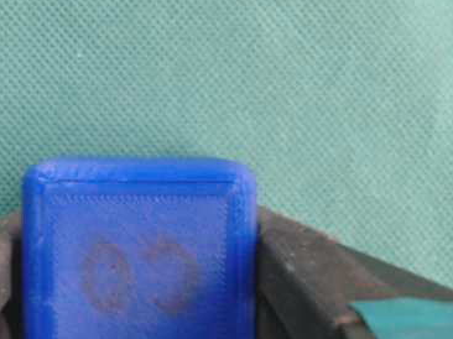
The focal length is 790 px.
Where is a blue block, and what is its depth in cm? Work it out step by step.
Position in the image: (138, 274)
Endpoints: (22, 270), (254, 270)
Size in pixels = 254 - 22 = 232 px
Real size ≈ 3.8 cm
Depth = focal length × real size / size in pixels = 790 × 3.8 / 232 = 12.9 cm
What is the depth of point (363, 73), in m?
0.171
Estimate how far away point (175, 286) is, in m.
0.128
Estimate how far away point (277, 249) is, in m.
0.132
